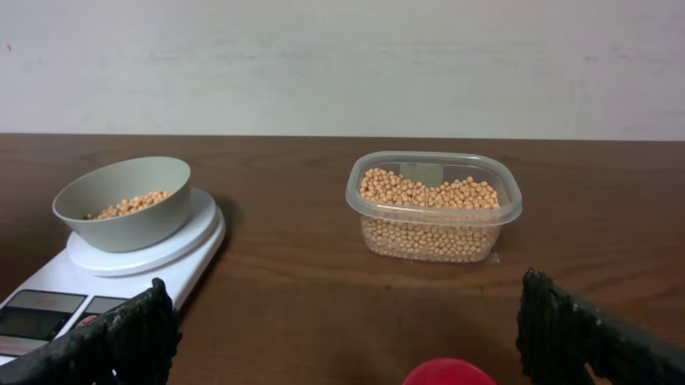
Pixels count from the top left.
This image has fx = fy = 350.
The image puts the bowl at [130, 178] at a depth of 0.376 m.
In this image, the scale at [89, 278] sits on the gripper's left.
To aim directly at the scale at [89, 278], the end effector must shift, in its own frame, down.
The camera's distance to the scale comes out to 0.316 m.
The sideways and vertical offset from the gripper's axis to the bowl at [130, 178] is 0.230 m left and 0.073 m down.
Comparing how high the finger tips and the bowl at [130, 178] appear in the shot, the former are lower.
